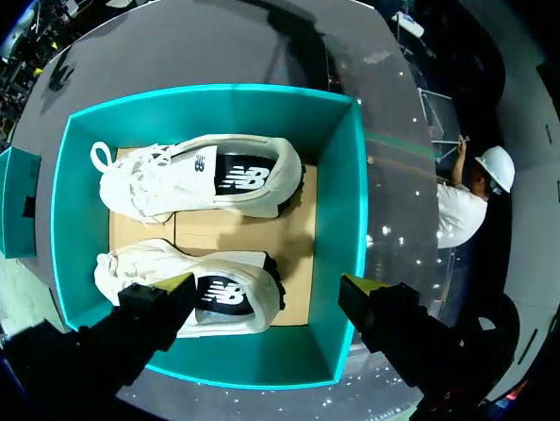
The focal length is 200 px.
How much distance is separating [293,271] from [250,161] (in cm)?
16.7

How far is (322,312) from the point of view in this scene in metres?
0.226

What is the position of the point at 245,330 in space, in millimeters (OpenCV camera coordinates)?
(-35, 126, 179)

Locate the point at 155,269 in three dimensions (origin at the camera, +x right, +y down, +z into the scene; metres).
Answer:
(-0.148, 0.071, 0.196)

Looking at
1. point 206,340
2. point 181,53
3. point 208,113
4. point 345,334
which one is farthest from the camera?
point 181,53

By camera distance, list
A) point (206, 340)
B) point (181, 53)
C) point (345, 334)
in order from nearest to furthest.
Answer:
point (345, 334) < point (206, 340) < point (181, 53)

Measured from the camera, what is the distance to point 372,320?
6.4 centimetres

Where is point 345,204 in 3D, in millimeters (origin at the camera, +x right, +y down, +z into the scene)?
(66, -6, 194)

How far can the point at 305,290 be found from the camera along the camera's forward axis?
286 millimetres

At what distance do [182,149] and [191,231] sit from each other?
13.4 centimetres

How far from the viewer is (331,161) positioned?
23.6 cm

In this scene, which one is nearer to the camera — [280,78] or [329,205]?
[329,205]

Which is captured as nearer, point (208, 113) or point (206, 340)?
point (208, 113)

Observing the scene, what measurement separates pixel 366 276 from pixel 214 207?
262 mm

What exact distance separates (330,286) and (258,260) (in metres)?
0.101

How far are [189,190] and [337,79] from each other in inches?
13.36

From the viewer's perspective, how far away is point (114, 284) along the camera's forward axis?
0.599 ft

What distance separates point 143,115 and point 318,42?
391 millimetres

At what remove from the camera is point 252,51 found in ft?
1.002

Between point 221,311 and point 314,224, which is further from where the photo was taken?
point 314,224

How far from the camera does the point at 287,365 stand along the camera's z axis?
0.595ft

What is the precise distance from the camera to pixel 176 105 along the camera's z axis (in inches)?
6.69

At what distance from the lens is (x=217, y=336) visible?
8.99 inches
